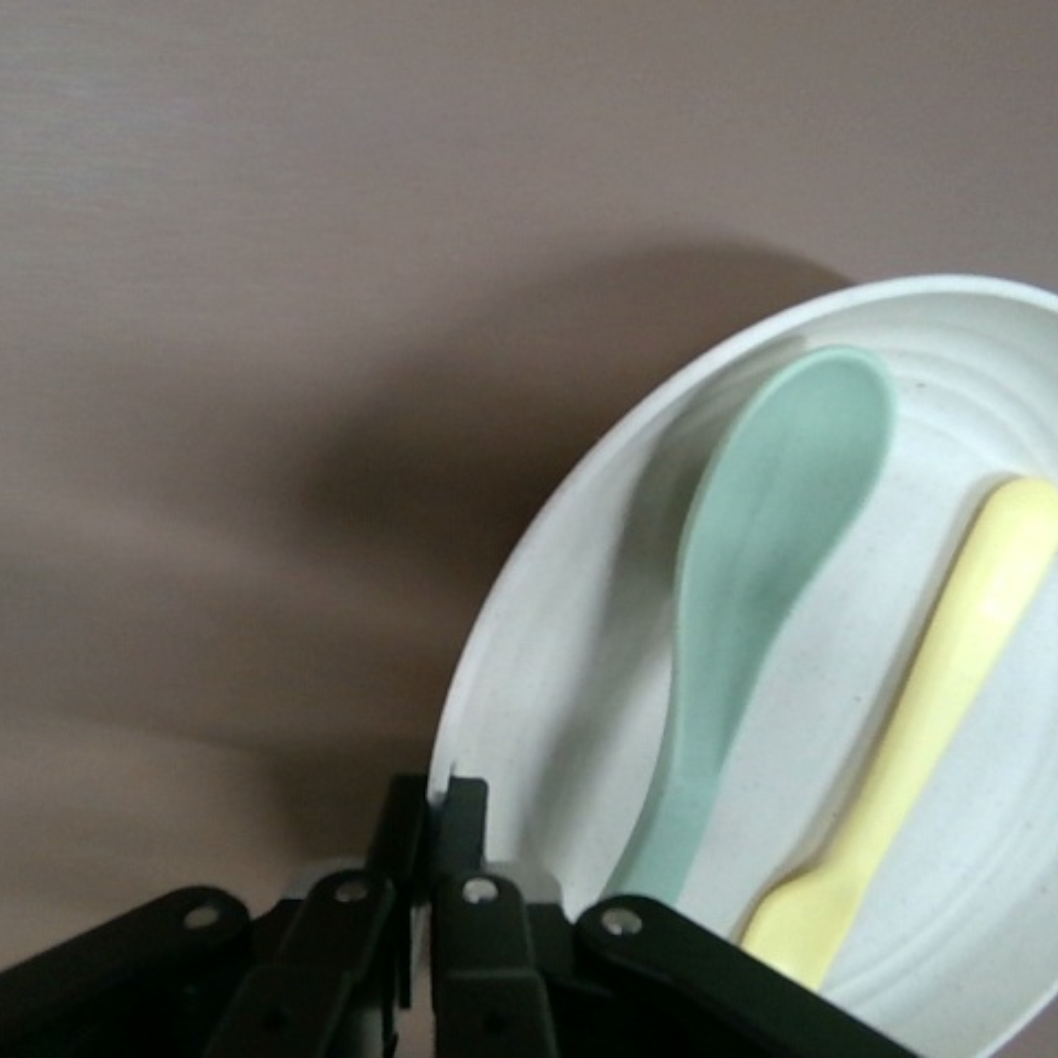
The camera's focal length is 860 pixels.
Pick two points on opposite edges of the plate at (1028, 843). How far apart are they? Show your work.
Real span: about 14.7 cm
Edges: (750, 908), (1001, 280)
Span in pixels = sqrt((1001 - 750)^2 + (908 - 280)^2) = 676 px
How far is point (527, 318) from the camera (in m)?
0.175
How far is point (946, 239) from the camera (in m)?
0.193
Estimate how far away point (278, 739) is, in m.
0.186
